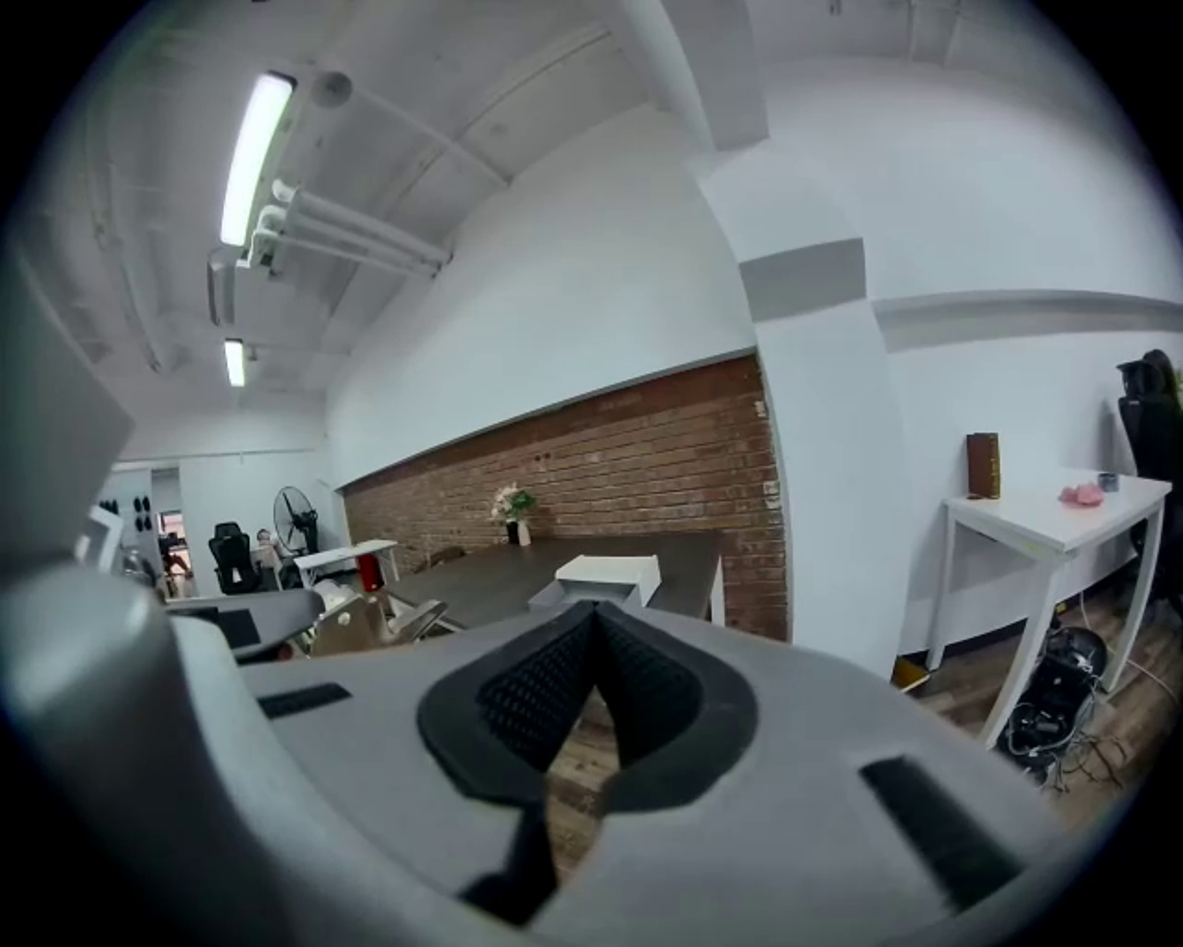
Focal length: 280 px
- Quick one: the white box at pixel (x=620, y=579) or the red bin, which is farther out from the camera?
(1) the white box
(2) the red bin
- (2) the red bin
